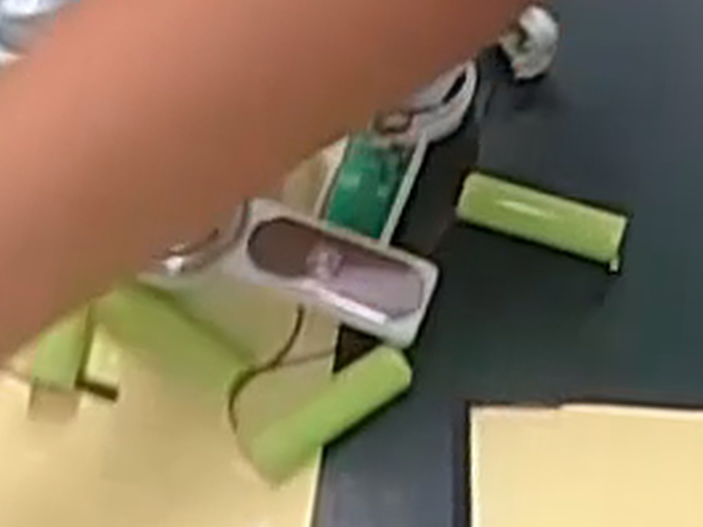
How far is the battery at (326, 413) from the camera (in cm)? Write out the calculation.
Edges: (253, 467), (407, 358)
True span ≈ 5.3 cm
Span in pixels = √((407 - 253)² + (467 - 358)²) = 189 px
Focal length ≈ 1600 px
Distance from the camera = focal length · true span / span in pixels = 1600 · 5.3 / 189 = 44.9 cm
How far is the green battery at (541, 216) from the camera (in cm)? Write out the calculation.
Edges: (460, 190), (622, 245)
True span ≈ 5.2 cm
Span in pixels = √((622 - 460)² + (245 - 190)²) = 171 px
Distance from the camera = focal length · true span / span in pixels = 1600 · 5.2 / 171 = 48.7 cm
